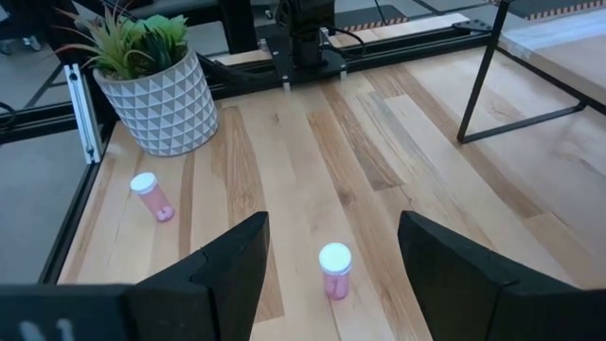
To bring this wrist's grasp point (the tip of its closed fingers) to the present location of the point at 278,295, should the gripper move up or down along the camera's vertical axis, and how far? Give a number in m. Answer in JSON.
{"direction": "down", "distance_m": 0.100}

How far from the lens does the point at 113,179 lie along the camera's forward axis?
1.416 ft

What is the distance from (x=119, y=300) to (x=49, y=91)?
3.386 metres

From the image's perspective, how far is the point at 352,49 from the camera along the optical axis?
609mm

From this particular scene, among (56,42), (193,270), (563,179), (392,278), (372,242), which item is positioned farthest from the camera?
(56,42)

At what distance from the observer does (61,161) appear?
0.476 m

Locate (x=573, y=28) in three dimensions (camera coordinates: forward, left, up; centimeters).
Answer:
(29.7, -26.1, 14.0)

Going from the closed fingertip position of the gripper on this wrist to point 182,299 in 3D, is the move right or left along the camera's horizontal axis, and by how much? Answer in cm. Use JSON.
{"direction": "left", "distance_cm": 3.0}

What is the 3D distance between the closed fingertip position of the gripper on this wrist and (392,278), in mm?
216

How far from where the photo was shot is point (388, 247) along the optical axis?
12.53 inches

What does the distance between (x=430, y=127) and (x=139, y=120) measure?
40.6cm

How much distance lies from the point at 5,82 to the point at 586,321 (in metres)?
3.944

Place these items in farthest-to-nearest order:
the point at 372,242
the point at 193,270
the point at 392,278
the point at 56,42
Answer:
1. the point at 56,42
2. the point at 372,242
3. the point at 392,278
4. the point at 193,270

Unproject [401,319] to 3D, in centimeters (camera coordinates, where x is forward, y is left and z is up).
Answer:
(26.8, -8.4, -13.0)

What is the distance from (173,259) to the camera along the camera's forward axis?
0.332 m

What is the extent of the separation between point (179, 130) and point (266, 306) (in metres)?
0.272

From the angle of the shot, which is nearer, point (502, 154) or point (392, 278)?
point (392, 278)

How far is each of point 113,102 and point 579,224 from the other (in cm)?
56.5

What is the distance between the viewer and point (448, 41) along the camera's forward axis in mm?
605

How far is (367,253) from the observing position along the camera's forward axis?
31.5 centimetres

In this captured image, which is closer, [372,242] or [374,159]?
[372,242]

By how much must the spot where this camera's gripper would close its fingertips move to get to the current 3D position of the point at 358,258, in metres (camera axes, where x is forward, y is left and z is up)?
(0.204, -0.042, -0.070)

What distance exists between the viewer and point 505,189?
1.169ft

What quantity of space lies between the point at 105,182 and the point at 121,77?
15.3cm

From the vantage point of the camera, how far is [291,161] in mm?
425

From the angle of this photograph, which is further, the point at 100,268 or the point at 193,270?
the point at 100,268

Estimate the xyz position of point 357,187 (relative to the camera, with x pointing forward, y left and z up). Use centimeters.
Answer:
(38.0, -6.3, -1.9)
